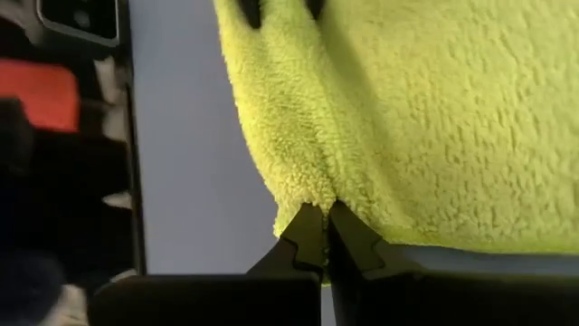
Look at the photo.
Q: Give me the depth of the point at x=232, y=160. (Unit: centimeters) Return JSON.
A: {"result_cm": 17.0}
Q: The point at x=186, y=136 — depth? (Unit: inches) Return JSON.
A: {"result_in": 7.7}
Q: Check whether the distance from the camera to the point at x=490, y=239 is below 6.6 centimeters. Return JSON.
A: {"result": false}
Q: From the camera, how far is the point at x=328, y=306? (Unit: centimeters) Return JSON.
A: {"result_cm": 13.2}
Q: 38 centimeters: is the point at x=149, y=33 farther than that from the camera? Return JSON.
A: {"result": false}
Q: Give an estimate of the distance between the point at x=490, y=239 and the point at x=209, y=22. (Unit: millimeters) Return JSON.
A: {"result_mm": 192}
